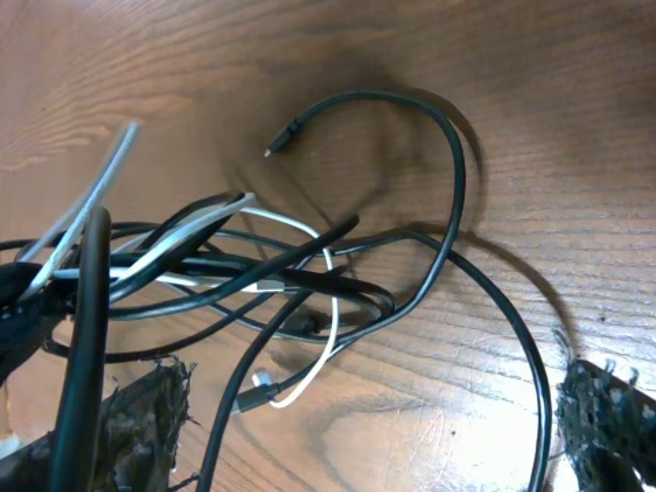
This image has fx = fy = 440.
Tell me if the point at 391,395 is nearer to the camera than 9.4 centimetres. nope
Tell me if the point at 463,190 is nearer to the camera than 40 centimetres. yep
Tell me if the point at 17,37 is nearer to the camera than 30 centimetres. nope
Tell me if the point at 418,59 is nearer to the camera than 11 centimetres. nope
